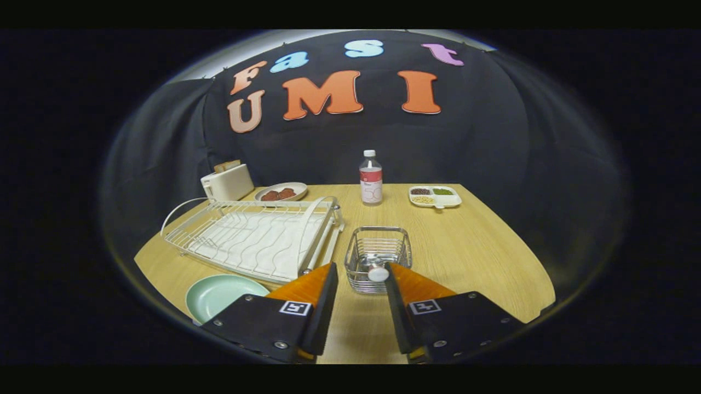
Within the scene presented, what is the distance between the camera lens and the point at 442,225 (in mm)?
390

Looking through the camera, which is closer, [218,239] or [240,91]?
[218,239]

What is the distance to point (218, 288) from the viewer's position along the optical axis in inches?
8.25

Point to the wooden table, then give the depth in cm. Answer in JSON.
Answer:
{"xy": [481, 257], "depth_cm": 26.9}

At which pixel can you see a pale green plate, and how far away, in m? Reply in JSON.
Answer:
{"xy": [222, 294], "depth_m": 0.201}

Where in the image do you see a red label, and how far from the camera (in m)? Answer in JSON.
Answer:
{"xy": [371, 178], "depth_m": 0.473}

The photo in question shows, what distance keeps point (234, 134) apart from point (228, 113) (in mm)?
173

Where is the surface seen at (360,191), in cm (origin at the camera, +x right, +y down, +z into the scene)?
(1.5, -5.0, 62.7)

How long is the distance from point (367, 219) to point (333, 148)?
1.541 feet

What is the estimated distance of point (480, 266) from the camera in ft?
0.813

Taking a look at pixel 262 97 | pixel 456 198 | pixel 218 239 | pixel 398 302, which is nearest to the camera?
pixel 398 302

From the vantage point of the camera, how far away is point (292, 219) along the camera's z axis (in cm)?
44.9

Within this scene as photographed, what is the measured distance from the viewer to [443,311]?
62 mm

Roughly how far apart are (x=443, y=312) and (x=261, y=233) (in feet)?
1.407

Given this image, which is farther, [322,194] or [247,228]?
[322,194]

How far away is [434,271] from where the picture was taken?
0.854ft

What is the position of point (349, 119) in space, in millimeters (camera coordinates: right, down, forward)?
(-28, -407, 670)

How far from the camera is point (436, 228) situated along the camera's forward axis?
0.382 metres

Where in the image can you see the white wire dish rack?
(258,237)

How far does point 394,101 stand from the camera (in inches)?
23.58

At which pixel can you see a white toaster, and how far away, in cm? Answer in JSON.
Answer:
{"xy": [228, 181], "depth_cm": 55.1}

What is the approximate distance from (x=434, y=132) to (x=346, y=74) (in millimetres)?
468

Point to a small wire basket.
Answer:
[378, 257]
